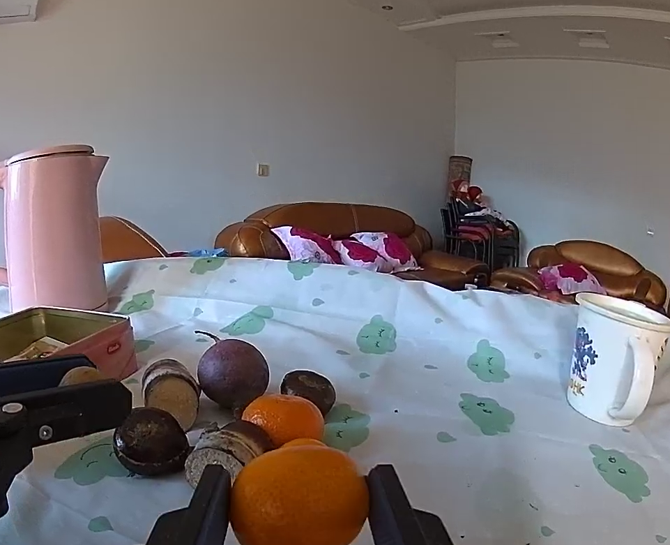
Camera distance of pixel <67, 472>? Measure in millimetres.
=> Around 191 millimetres.
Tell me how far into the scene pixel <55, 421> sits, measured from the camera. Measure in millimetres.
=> That's 107 millimetres.
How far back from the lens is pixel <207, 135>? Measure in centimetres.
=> Maybe 279.5 centimetres.
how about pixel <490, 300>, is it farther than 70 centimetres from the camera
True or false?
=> false
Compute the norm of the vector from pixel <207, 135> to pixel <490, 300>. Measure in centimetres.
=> It's about 273.9 centimetres.
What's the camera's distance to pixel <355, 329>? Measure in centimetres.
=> Its depth is about 47.2 centimetres.
